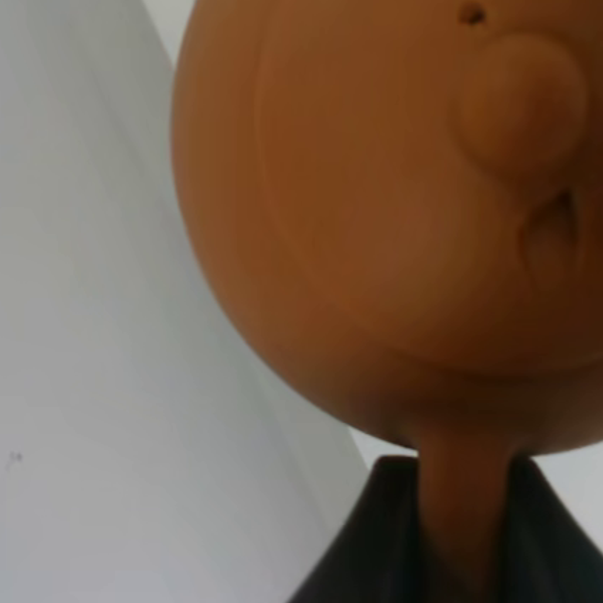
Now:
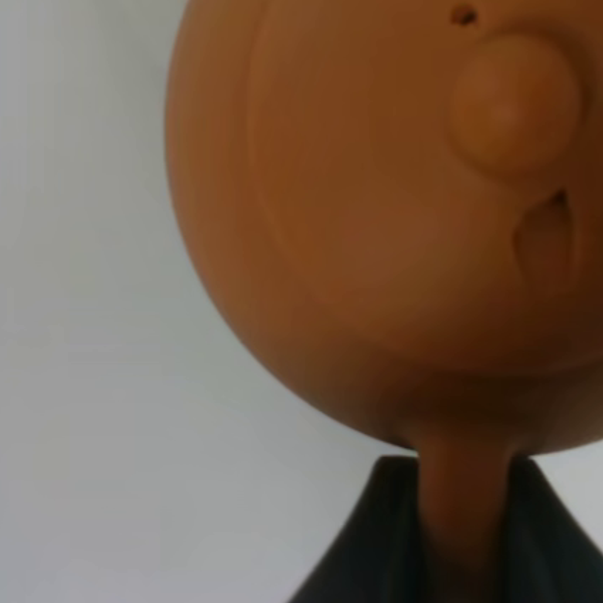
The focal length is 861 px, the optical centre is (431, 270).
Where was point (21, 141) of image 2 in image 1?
out of view
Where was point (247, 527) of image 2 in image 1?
[92, 448]
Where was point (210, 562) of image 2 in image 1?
[48, 480]
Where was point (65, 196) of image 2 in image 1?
out of view
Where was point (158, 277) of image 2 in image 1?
[29, 177]
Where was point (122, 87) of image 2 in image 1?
out of view
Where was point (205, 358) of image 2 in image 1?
[69, 269]
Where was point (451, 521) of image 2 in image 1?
moved
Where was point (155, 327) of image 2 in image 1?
[19, 228]
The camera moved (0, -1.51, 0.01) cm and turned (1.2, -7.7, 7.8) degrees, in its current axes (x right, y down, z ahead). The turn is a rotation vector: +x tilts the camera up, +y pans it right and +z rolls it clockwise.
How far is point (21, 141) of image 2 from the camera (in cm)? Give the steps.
In image 1: out of view, so can't triangulate
Depth ≈ 39.0 cm
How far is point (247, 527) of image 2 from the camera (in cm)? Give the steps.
In image 1: (92, 448)
Lens distortion: small
With the camera's turn undone = (92, 448) rotated by (-1.2, 7.7, -7.8) degrees = (245, 495)
Shift in y = 495 - 527 = -32 px
Pixels from centre = 495 - 270 = 225 px
Depth = (focal length · move down - pixels from centre · move ahead) / shift = (861 · (-1.51) - 225 · 0.01) / (-32) = (-1300.11 - 2.25) / (-32) = -1302.36 / (-32) = 40.7 cm
